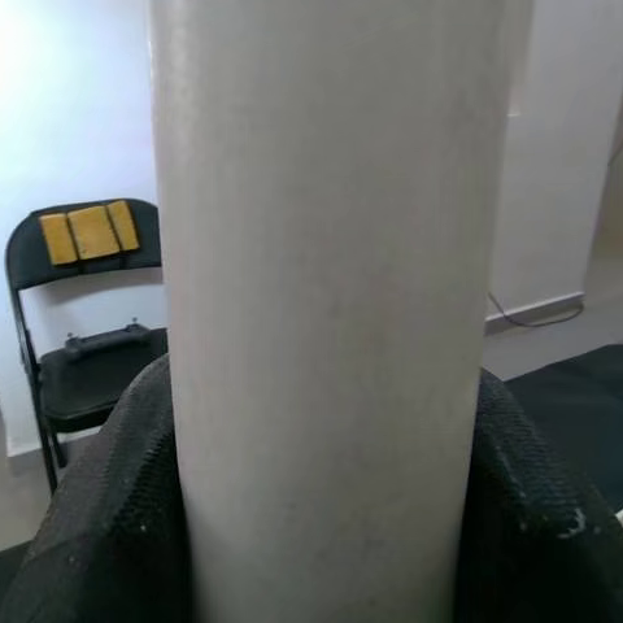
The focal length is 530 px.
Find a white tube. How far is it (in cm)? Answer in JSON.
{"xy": [290, 373], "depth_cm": 5.4}
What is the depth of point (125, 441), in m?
0.064
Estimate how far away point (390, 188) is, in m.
0.052
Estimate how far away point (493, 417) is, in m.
0.066
